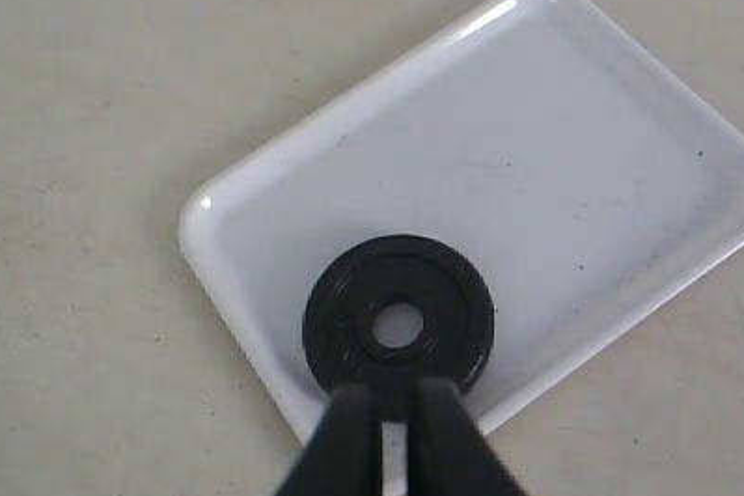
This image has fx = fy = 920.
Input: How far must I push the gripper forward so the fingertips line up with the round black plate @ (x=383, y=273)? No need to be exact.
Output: Approx. 32 centimeters.
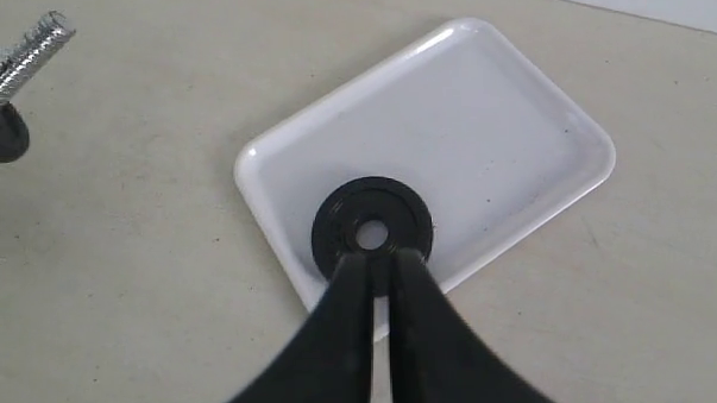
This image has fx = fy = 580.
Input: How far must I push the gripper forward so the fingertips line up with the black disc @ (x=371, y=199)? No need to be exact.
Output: Approx. 32 centimeters.
